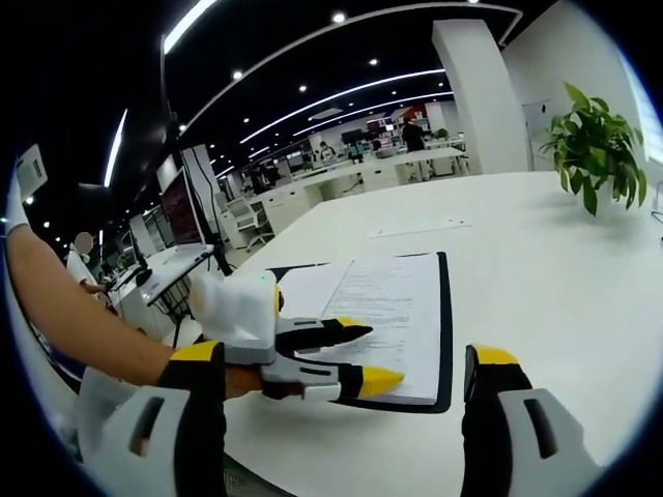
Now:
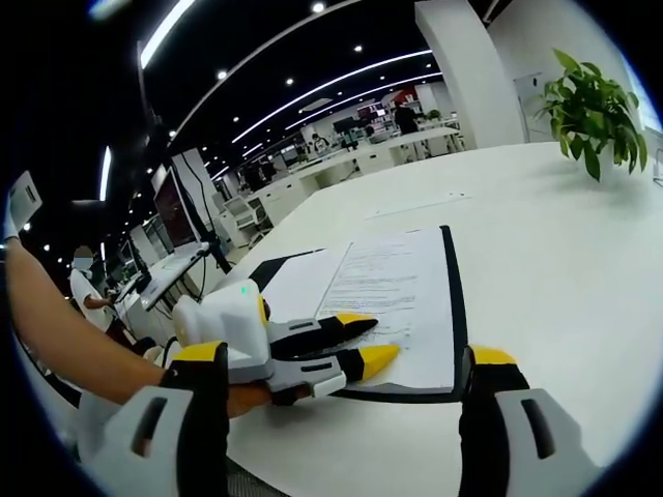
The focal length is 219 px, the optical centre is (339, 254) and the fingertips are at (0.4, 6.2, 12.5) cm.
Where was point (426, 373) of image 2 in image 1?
[415, 385]
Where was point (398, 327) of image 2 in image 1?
[392, 343]
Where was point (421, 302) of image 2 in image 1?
[414, 323]
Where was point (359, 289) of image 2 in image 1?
[358, 306]
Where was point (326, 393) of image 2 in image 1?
[323, 400]
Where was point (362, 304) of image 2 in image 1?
[359, 320]
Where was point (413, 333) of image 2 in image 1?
[406, 350]
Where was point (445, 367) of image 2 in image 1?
[432, 381]
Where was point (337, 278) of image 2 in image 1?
[337, 294]
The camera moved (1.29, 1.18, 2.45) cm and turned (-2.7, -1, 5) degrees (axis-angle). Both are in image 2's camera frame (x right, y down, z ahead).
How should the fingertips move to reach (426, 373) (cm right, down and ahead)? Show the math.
In image 1: (415, 385)
Lens distortion: too large to triangulate
Depth by eye ≈ 16.6 cm
Right of the camera ≈ 7.8 cm
Down from the camera ≈ 10.8 cm
Offset = (right, down, depth) - fingertips = (7.8, 10.8, 16.6) - (0.4, 6.2, 12.5) = (7.4, 4.6, 4.1) cm
Between the fingers? no
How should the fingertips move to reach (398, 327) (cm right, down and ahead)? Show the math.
In image 1: (392, 343)
Lens distortion: small
Corrected for the turn = (392, 343) rotated by (2.7, 1, -5) degrees = (402, 327)
Parallax in x = 402 - 398 = 4 px, too small to triangulate
Depth by eye ≈ 22.8 cm
Right of the camera ≈ 6.5 cm
Down from the camera ≈ 8.2 cm
Offset = (right, down, depth) - fingertips = (6.5, 8.2, 22.8) - (0.4, 6.2, 12.5) = (6.1, 2.0, 10.3) cm
Between the fingers? no
